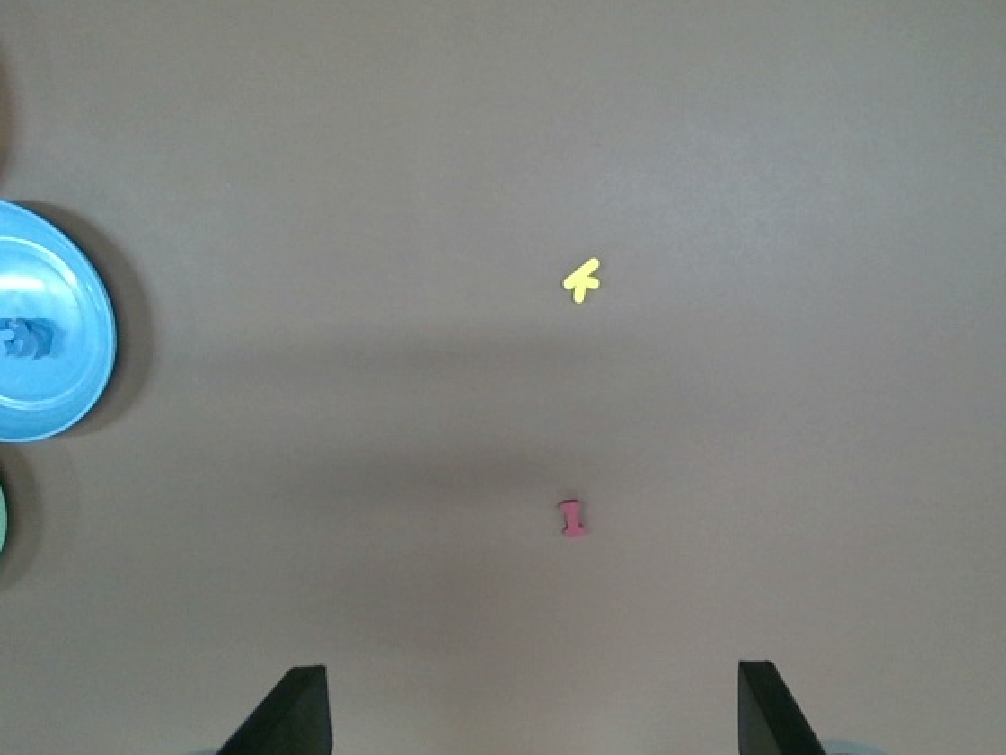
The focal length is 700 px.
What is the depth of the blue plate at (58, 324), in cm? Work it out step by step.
True span ~ 16.6 cm
Edge pixels: (58, 230), (58, 432)
Span in pixels = 432 - 230 = 202 px
Depth = focal length * true span / span in pixels = 700 * 16.6 / 202 = 57.5 cm
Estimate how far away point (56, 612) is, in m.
0.647
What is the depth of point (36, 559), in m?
0.636
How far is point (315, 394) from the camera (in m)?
0.589
